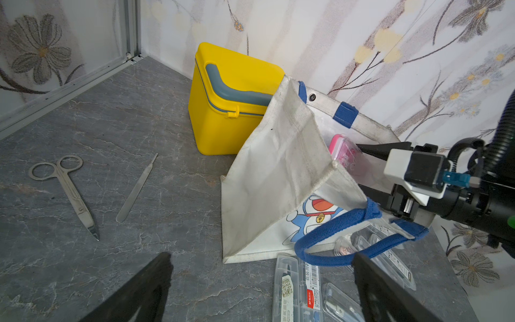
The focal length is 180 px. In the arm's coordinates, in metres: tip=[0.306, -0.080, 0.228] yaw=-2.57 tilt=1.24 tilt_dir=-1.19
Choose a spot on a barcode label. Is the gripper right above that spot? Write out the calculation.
Barcode label: at (312, 294)
Where the gripper would land: (184, 301)
Offset right in the image ≈ 0.202 m
Offset up in the image ≈ 0.014 m
Image right, in the arm's axes = (cos(yaw), sin(yaw)) = (cos(-2.57), sin(-2.57)) = (-0.841, -0.541)
Image up, in the arm's axes = (-sin(yaw), cos(yaw)) = (0.541, -0.841)
Move = offset right * image right + offset up * image up = 0.202 * (-0.841, -0.541) + 0.014 * (0.541, -0.841) = (-0.162, -0.121) m
New position = tip + move = (0.306, -0.080) + (-0.162, -0.121) = (0.144, -0.201) m
Length of the move = sqrt((-0.162)^2 + (-0.121)^2) = 0.202 m
Lined up (within 0.02 m)? 0.202 >= 0.02, so no
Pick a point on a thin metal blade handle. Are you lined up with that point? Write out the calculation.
Thin metal blade handle: at (126, 208)
Where the gripper would land: (184, 301)
Offset right in the image ≈ -0.109 m
Offset up in the image ≈ 0.097 m
Image right, in the arm's axes = (cos(yaw), sin(yaw)) = (cos(-2.57), sin(-2.57)) = (-0.841, -0.541)
Image up, in the arm's axes = (-sin(yaw), cos(yaw)) = (0.541, -0.841)
Move = offset right * image right + offset up * image up = -0.109 * (-0.841, -0.541) + 0.097 * (0.541, -0.841) = (0.144, -0.023) m
New position = tip + move = (0.306, -0.080) + (0.144, -0.023) = (0.450, -0.103) m
Length of the move = sqrt(0.144^2 + (-0.023)^2) = 0.146 m
Lined up (within 0.02 m)? 0.146 >= 0.02, so no
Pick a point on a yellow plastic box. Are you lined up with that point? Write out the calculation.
Yellow plastic box: at (236, 82)
Where the gripper would land: (184, 301)
Offset right in the image ≈ -0.015 m (measured in the arm's xy plane; from this camera angle, the point appears right of the landing spot)
Offset up in the image ≈ 0.268 m
Image right, in the arm's axes = (cos(yaw), sin(yaw)) = (cos(-2.57), sin(-2.57)) = (-0.841, -0.541)
Image up, in the arm's axes = (-sin(yaw), cos(yaw)) = (0.541, -0.841)
Move = offset right * image right + offset up * image up = -0.015 * (-0.841, -0.541) + 0.268 * (0.541, -0.841) = (0.158, -0.217) m
New position = tip + move = (0.306, -0.080) + (0.158, -0.217) = (0.464, -0.297) m
Length of the move = sqrt(0.158^2 + (-0.217)^2) = 0.268 m
Lined up (within 0.02 m)? 0.268 >= 0.02, so no
